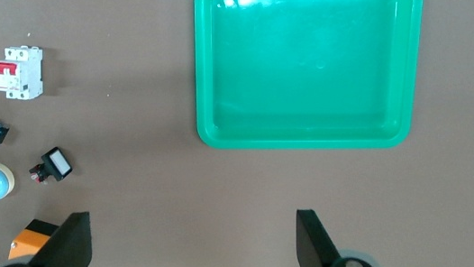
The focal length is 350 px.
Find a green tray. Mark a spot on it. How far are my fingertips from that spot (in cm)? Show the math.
Where the fingertips would meet: at (193, 216), depth ~ 16.4 cm
Green tray: at (307, 57), depth ~ 54.8 cm
Forward = object depth - fingertip depth = 54.8 - 16.4 = 38.4 cm
Right of the fingertips ~ 15.4 cm
Down from the fingertips ~ -11.1 cm
Total distance = sqrt(forward**2 + right**2 + down**2) = sqrt(38.4**2 + 15.4**2 + (-11.1)**2) = 42.8 cm
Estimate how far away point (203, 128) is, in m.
0.554
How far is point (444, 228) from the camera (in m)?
0.597
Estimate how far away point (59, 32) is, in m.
0.555
